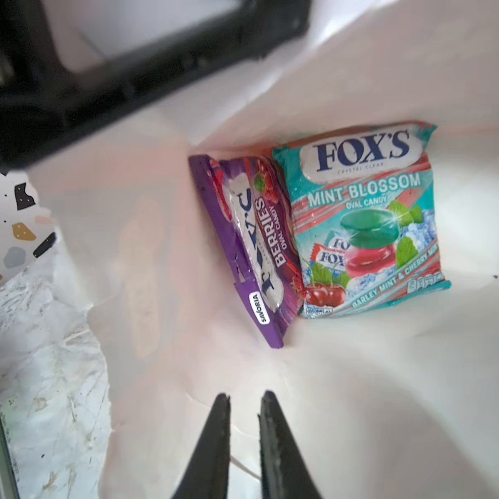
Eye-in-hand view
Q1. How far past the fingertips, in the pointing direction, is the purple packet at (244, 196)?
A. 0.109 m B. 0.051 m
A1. A

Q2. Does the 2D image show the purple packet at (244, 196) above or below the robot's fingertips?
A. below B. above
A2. B

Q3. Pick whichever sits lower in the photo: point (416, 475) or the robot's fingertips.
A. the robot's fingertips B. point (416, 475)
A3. B

